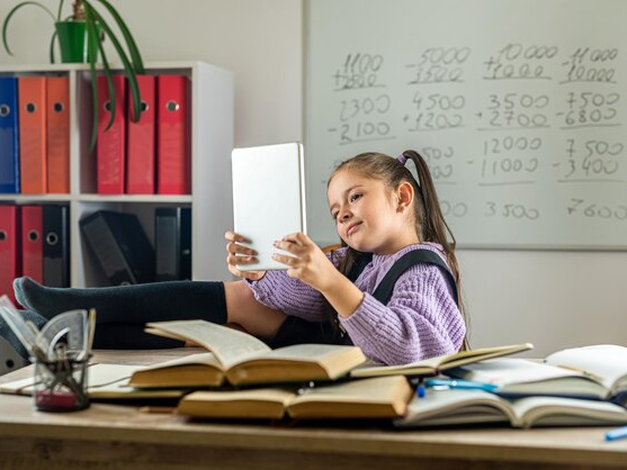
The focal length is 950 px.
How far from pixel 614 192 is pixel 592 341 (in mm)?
484

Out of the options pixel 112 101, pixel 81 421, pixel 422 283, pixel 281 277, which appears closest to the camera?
pixel 81 421

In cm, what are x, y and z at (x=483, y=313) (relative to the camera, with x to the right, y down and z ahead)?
(56, 26, 312)

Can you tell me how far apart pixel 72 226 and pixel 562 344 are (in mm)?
1625

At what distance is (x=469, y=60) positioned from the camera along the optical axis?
10.0 ft

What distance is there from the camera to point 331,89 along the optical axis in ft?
10.4

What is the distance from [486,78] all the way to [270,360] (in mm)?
2097

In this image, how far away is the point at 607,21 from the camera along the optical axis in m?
2.97

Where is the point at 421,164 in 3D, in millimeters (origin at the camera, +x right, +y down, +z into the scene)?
(253, -165, 2215)

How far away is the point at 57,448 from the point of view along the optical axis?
112 cm

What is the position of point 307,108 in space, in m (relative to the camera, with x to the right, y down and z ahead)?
(-0.02, -0.43, 3.20)

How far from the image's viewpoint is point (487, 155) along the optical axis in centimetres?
306

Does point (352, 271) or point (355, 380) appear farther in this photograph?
point (352, 271)

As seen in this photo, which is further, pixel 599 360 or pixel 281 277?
pixel 281 277

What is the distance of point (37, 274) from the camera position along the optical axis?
308cm

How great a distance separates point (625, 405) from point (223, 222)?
81.8 inches

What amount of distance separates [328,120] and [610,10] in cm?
96

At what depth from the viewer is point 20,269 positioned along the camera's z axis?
3.09 meters

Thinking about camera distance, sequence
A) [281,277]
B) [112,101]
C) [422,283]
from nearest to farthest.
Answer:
[422,283], [281,277], [112,101]

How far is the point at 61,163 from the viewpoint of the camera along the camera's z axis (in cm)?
305

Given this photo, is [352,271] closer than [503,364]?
No

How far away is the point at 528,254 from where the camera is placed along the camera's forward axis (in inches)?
121

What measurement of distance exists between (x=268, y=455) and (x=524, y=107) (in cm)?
218
